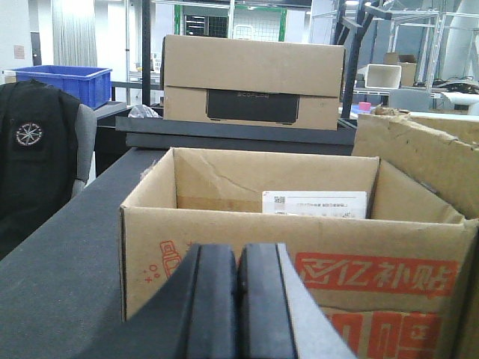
What is the length of the closed carton at (254, 63) at its widest or tallest, whichever is longer (mm)?
=> 477 mm.
the open carton at (225, 225) vs the white label, which is further away
=> The white label.
100 mm of clearance, enough for the closed carton at (254, 63)?
=> No.
How far is the open carton at (225, 225) away from the black jacket (mm)?
=> 1057 mm.
